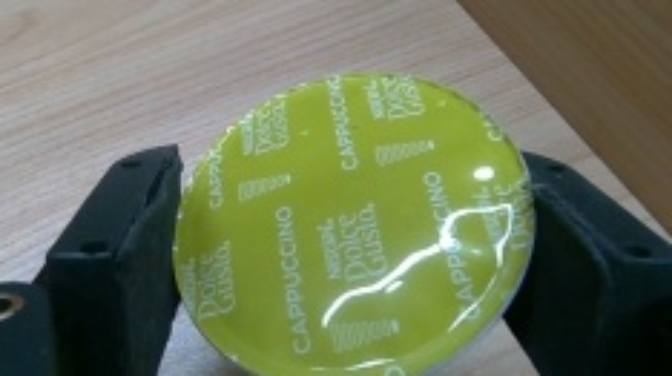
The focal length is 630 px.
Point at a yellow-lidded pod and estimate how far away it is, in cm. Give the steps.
Pixel: (354, 228)
Edges: (179, 233), (532, 233)
Span in the image = 532 - 179 = 353 px
Real span ~ 4.5 cm
Depth = focal length * real span / span in the image = 630 * 4.5 / 353 = 8.0 cm
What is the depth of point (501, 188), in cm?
7.6
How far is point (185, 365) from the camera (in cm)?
13.1
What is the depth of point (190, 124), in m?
0.17
